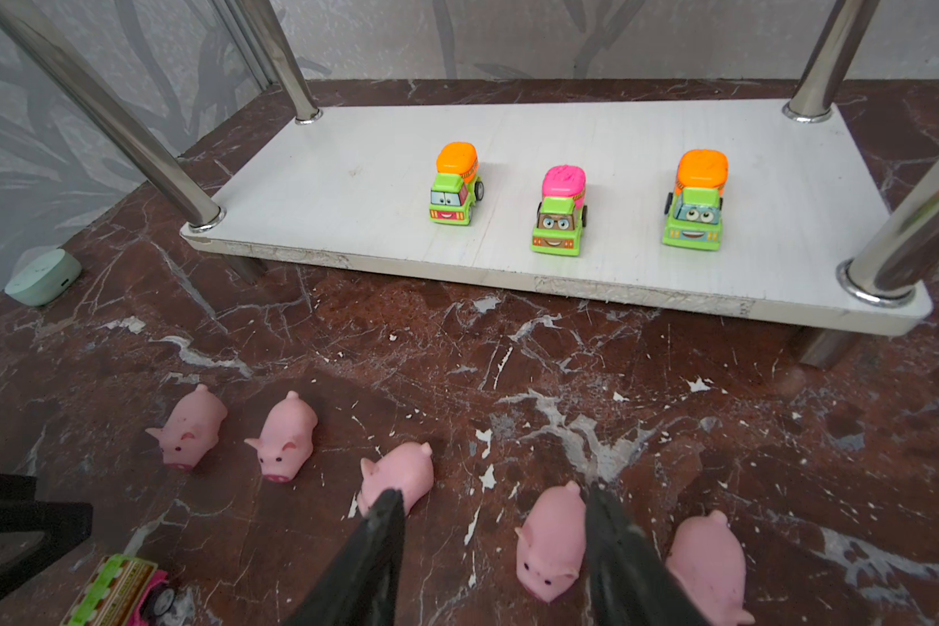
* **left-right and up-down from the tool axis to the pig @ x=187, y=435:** left by 20 cm, then down by 11 cm
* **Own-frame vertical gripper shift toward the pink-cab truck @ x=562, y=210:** up
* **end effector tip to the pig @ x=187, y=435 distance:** 26 cm
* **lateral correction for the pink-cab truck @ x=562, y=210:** right by 5 cm
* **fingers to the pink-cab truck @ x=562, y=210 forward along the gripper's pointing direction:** 16 cm
